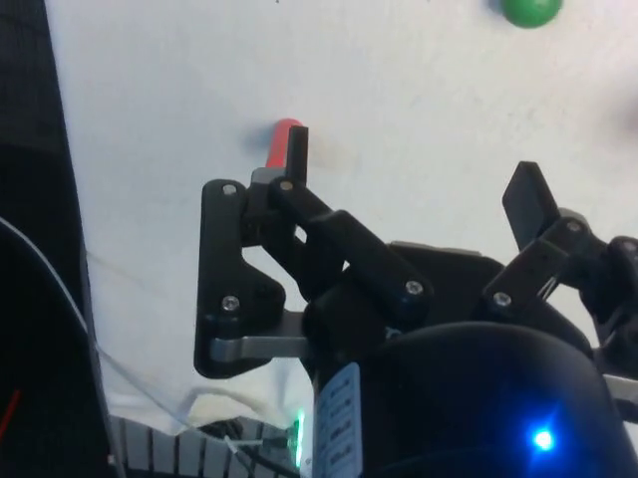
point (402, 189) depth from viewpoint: 22.6 in.
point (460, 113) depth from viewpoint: 20.3 in.
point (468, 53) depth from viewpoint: 18.9 in.
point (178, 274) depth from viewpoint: 26.3 in.
